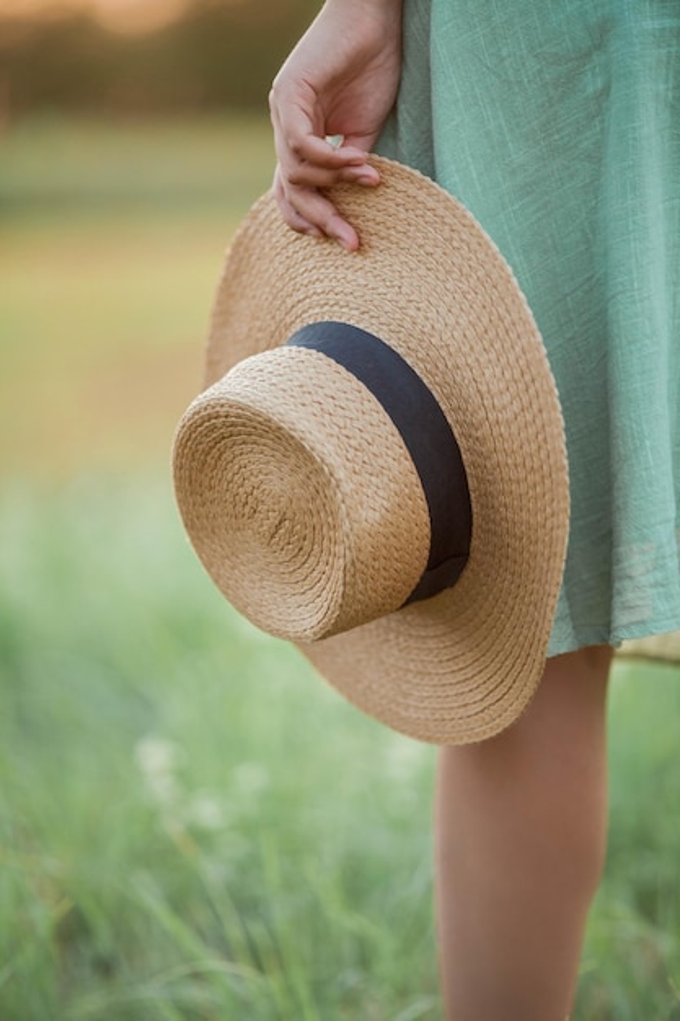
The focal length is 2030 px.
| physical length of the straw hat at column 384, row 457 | 32.8 centimeters |
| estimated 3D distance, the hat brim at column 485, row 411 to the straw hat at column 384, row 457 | 6.5 centimeters |
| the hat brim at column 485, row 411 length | 34.7 centimeters |
